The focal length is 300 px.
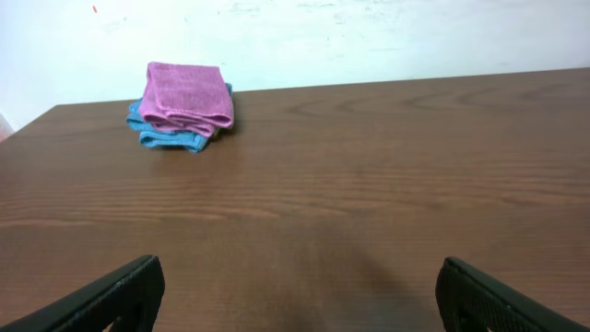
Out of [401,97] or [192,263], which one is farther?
[401,97]

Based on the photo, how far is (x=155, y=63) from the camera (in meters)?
0.465

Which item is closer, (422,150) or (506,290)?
(506,290)

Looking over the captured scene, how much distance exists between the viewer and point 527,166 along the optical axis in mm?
361

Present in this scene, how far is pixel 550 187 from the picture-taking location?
330 millimetres

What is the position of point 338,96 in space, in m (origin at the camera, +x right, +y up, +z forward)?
(0.078, 0.132, 0.564)

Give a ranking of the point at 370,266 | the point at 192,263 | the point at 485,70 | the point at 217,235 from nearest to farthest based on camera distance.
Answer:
the point at 370,266 < the point at 192,263 < the point at 217,235 < the point at 485,70

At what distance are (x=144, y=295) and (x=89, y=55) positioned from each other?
0.712 m

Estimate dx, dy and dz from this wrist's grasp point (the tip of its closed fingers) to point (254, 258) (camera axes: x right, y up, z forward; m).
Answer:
(-0.040, -0.055, 0.194)

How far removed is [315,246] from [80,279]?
230 millimetres

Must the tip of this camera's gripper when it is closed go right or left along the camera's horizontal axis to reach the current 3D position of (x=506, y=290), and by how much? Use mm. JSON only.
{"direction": "right", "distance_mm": 51}

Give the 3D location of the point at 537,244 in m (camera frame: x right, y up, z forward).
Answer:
(0.223, -0.072, 0.274)

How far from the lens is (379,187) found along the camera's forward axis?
1.163ft

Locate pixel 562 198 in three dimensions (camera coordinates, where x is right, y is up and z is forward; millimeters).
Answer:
(282, -34, 315)

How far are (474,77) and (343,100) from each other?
0.271m

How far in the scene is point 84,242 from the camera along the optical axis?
325mm

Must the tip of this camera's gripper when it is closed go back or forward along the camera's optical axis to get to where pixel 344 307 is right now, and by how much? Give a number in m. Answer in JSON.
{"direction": "forward", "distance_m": 0.148}

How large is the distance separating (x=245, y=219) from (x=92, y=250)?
0.537 feet

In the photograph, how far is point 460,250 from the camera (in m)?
0.277

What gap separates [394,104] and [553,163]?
239 mm

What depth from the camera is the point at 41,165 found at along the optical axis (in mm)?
462

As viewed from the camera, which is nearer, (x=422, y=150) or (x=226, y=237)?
(x=226, y=237)

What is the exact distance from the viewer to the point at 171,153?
0.456m

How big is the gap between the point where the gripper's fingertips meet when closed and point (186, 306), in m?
0.206

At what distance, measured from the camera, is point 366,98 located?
0.550 meters

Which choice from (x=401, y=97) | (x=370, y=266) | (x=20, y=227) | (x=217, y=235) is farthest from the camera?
(x=401, y=97)

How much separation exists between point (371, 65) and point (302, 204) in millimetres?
388
